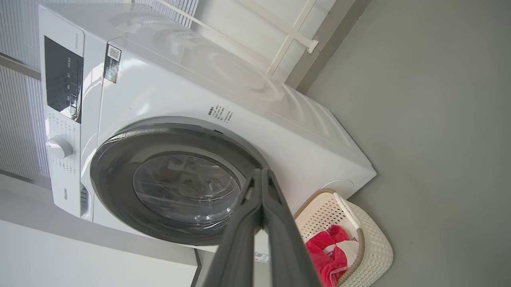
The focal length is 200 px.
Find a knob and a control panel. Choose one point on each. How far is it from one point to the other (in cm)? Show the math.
Knob: at (60, 147), depth: about 44.2 cm
Control panel: at (62, 79), depth: about 36.6 cm
Offset in the image plane: about 14.8 cm
Depth offset = 44.2 - 36.6 = 7.6 cm
Distance = sqrt(offset in the image plane^2 + depth offset^2) = sqrt(14.8^2 + 7.6^2) = 16.6 cm
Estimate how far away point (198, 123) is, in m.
0.415
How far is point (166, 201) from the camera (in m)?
0.636
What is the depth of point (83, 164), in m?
0.493
